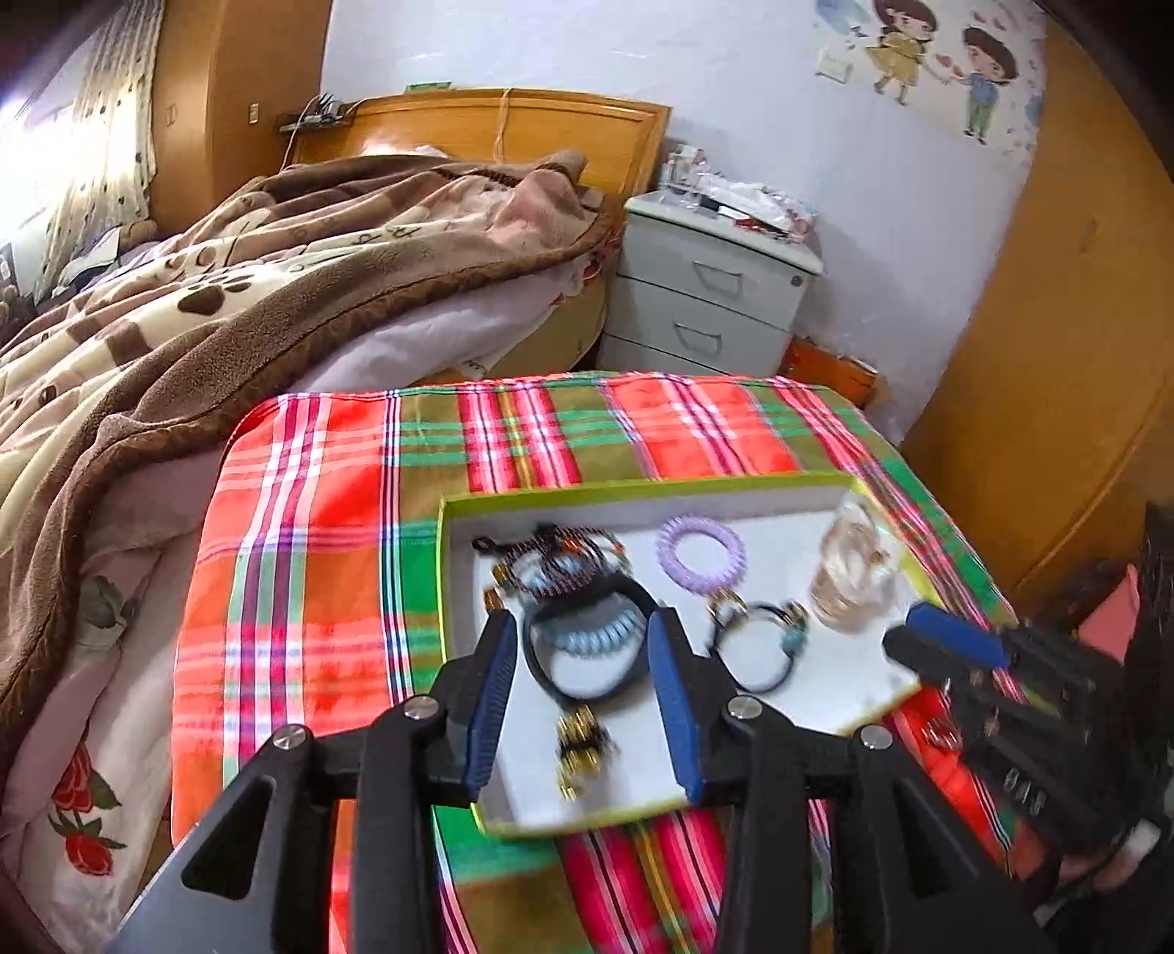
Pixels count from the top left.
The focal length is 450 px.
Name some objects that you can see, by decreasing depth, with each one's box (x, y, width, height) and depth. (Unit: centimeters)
- orange box: [779, 337, 99, 71], 103.0 cm
- gray nightstand: [597, 192, 226, 184], 81.2 cm
- purple spiral hair tie: [658, 515, 88, 81], 22.9 cm
- dark beaded bracelet: [473, 524, 153, 77], 21.4 cm
- black hair tie: [708, 594, 100, 102], 21.1 cm
- white shallow box: [438, 472, 499, 365], 20.3 cm
- blue spiral hair tie: [527, 556, 118, 102], 20.0 cm
- black hair tie: [520, 572, 139, 138], 19.6 cm
- red plaid tablecloth: [173, 374, 837, 580], 18.8 cm

